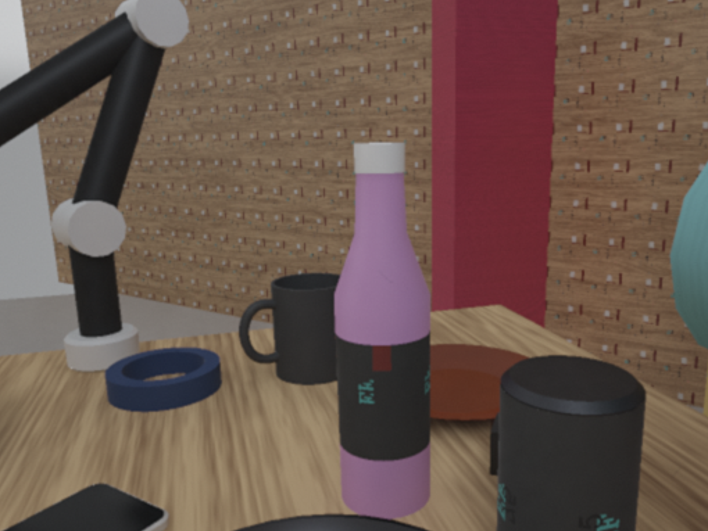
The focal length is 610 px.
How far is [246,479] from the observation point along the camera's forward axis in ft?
1.433

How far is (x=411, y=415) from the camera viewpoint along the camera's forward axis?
374 millimetres

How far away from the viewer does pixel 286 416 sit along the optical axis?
533 mm

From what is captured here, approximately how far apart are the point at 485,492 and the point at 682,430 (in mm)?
191

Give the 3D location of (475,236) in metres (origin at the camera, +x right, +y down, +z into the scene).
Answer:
(0.395, -0.094, 1.980)

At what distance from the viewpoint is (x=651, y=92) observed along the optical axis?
234.7 centimetres

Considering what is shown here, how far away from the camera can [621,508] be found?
26.8 cm

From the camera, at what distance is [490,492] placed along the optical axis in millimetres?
407

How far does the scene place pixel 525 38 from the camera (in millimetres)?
1892

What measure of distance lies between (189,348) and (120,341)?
0.248 ft

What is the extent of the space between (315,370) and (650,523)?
1.053 ft

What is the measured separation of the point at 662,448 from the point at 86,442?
44.9cm

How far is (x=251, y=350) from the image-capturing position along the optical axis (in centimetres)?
59.6

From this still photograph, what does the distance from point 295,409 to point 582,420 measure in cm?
33.1

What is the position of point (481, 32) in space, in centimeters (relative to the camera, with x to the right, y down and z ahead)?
(38.5, -70.6, 185.5)

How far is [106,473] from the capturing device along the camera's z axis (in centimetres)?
45.2

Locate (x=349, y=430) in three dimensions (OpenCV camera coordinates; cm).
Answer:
(-0.3, 10.3, 38.3)
